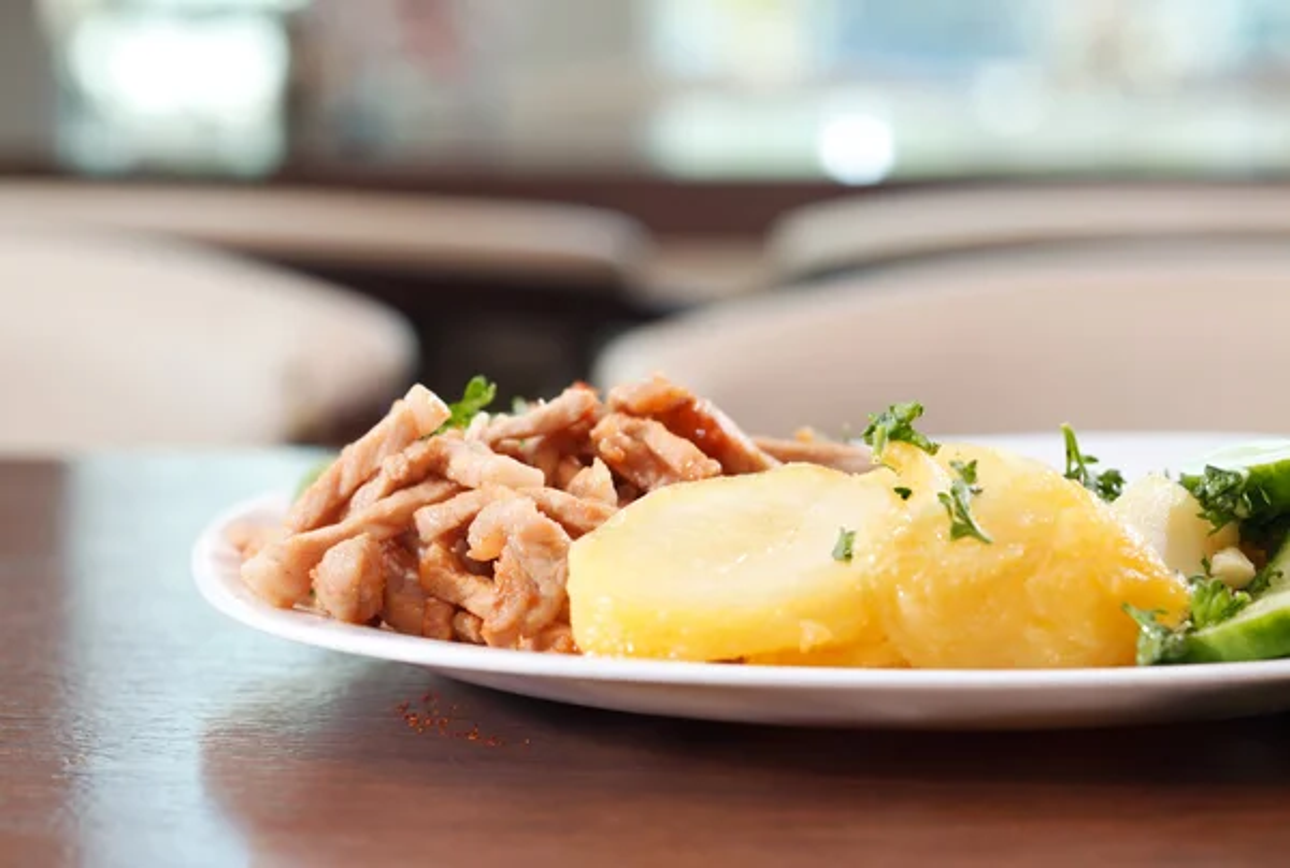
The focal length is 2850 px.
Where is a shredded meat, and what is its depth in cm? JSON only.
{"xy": [493, 510], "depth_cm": 54.8}
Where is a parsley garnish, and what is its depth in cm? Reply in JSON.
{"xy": [897, 428], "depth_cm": 53.6}
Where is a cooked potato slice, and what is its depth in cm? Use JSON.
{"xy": [732, 568], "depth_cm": 51.6}
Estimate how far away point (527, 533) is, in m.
0.541
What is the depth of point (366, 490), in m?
0.575
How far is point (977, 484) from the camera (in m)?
0.518
